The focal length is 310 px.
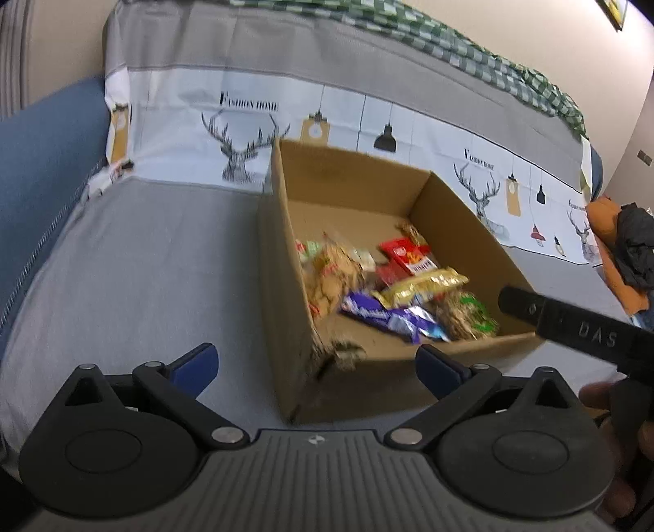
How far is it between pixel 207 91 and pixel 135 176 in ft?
0.762

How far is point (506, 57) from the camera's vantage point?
68.3cm

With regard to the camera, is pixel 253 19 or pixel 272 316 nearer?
pixel 272 316

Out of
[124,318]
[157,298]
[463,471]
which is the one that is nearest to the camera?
[463,471]

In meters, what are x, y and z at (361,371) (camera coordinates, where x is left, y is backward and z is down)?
(-0.027, -0.185, 0.062)

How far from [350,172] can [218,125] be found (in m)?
0.317

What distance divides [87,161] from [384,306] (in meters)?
0.505

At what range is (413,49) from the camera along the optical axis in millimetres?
564

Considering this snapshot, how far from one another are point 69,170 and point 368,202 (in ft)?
1.621

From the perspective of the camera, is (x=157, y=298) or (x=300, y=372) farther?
(x=157, y=298)

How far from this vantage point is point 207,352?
0.409 ft

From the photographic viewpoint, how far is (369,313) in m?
0.325

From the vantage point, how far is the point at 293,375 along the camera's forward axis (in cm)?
21.5

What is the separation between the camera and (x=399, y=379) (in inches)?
8.08

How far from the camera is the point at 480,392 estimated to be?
0.246 ft

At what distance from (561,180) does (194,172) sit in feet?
4.001

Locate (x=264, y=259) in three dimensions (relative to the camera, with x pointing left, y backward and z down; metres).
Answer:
(0.061, -0.343, -0.017)

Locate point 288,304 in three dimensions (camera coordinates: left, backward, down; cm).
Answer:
(2.3, -22.8, 2.3)

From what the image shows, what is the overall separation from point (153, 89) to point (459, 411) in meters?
0.701

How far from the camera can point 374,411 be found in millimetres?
244

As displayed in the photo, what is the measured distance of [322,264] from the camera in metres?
0.302

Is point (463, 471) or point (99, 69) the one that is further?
point (99, 69)

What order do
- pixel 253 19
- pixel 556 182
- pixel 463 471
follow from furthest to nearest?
1. pixel 556 182
2. pixel 253 19
3. pixel 463 471
